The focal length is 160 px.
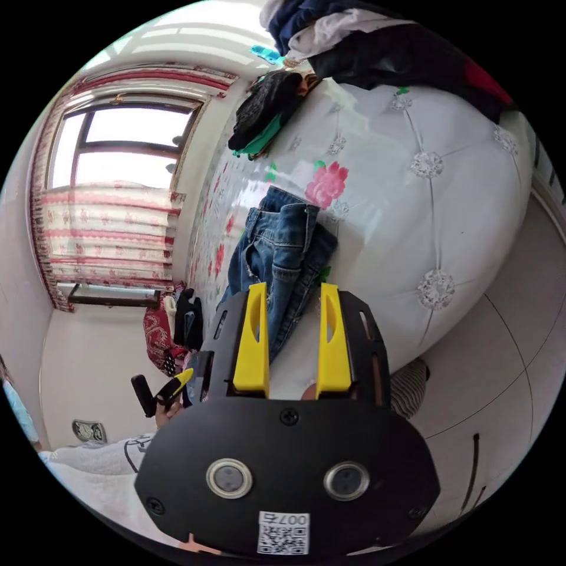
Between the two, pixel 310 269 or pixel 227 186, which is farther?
pixel 227 186

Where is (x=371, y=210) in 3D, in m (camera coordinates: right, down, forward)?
(0.094, -0.086, 0.153)

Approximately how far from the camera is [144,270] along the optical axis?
178.4 cm

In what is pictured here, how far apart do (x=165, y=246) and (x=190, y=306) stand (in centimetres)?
138.2

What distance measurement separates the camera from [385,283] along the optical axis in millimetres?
143

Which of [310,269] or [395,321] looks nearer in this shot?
[395,321]

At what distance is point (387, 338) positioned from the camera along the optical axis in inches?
5.54

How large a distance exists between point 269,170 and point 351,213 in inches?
11.79

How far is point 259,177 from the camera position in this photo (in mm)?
400

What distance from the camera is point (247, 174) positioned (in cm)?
49.1

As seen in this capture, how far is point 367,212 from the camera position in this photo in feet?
0.514

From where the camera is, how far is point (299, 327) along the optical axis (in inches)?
9.38

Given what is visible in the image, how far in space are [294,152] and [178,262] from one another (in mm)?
2292

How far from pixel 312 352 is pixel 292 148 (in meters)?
0.393

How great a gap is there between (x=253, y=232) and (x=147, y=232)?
207.8 cm

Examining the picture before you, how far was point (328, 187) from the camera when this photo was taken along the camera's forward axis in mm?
203

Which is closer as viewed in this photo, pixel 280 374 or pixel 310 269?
pixel 310 269

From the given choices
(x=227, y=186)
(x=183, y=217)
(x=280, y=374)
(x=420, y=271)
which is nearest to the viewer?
(x=420, y=271)

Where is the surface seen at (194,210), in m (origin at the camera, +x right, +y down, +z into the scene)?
(-1.054, -0.935, 1.669)

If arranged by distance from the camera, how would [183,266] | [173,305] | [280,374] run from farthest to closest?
[183,266]
[173,305]
[280,374]

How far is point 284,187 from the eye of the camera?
0.294 metres

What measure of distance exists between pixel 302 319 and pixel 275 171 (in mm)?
331

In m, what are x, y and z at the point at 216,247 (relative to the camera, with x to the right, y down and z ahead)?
(-0.324, -0.205, 0.746)
